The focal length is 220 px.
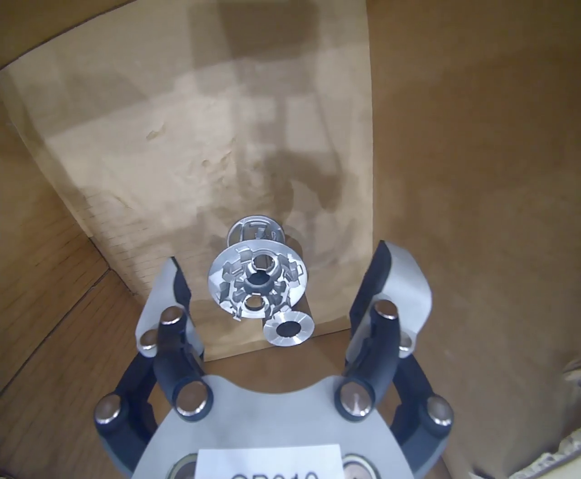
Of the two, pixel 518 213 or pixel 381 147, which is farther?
pixel 381 147

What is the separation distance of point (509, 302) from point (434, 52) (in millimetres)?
101

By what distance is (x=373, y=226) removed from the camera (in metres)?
0.181

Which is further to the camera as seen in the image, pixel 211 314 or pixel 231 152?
pixel 211 314

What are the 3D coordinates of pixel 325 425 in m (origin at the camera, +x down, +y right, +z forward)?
(0.045, 0.010, 0.052)

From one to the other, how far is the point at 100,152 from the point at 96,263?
0.285 ft

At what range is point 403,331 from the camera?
0.077 meters

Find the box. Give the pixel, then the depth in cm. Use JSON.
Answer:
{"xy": [459, 191], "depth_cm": 8.6}

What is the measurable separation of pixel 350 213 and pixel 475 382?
0.407 ft

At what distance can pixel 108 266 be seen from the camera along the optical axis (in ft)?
0.579

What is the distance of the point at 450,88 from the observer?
0.077 m

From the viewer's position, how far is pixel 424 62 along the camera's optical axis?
0.283 ft

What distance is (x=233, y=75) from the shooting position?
0.406 ft

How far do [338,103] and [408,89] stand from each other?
0.046m

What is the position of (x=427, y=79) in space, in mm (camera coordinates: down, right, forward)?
(-66, 60, 87)

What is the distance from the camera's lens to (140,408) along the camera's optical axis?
70 mm

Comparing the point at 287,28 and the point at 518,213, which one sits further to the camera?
the point at 287,28

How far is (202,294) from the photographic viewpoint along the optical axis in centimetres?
20.2
